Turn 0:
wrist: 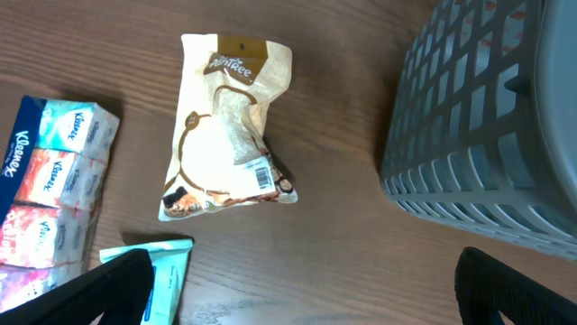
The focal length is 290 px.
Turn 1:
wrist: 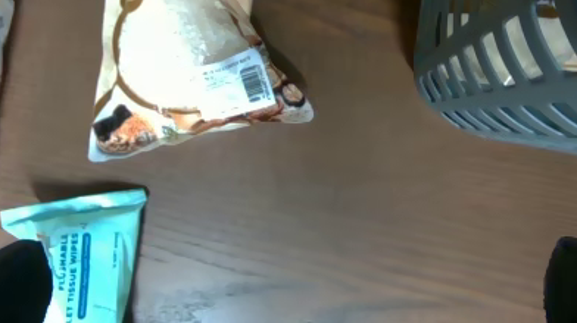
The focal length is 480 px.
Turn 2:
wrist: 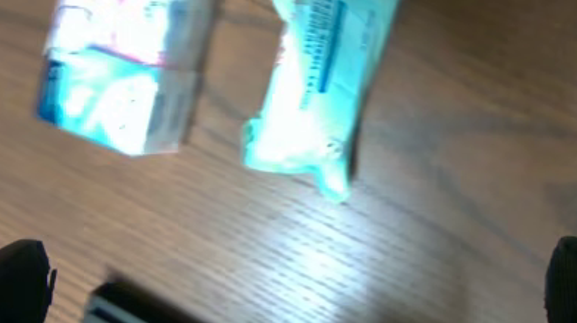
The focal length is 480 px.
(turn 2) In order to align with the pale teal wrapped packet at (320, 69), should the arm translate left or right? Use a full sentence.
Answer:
Compared with the jaws, the pale teal wrapped packet at (320, 69) is off to the right.
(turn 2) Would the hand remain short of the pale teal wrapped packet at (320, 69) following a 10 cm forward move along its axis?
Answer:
Yes
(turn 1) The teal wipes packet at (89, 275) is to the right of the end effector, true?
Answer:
No
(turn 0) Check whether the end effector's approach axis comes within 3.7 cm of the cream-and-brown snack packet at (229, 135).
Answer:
No
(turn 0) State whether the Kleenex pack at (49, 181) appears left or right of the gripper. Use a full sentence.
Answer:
Compared with the jaws, the Kleenex pack at (49, 181) is off to the left.
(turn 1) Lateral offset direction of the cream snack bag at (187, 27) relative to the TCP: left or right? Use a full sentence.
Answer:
The cream snack bag at (187, 27) lies to the gripper's left.
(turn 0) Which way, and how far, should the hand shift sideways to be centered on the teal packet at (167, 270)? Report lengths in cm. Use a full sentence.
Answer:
The left-right offset of the teal packet at (167, 270) with respect to the end effector is 12.6 cm left.
